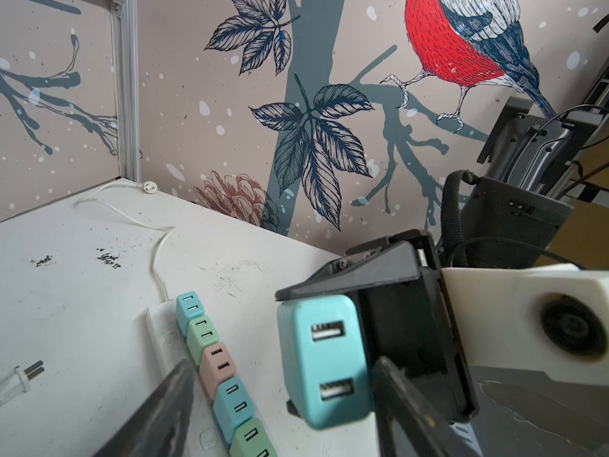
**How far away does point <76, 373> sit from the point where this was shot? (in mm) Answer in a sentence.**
The z-distance from the camera to point <76, 373> is 284 millimeters.

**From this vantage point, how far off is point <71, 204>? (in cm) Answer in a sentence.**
Point <71, 204> sits 52.6 centimeters from the camera.

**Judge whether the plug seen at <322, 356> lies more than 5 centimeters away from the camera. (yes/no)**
Yes.

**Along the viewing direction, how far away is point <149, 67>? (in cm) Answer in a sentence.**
From where the picture was taken, point <149, 67> is about 61.1 centimeters away.

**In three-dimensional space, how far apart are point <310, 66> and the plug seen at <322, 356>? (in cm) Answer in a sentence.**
The distance of point <310, 66> from the plug seen at <322, 356> is about 58.9 centimeters.

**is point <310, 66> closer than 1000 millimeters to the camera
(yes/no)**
Yes.

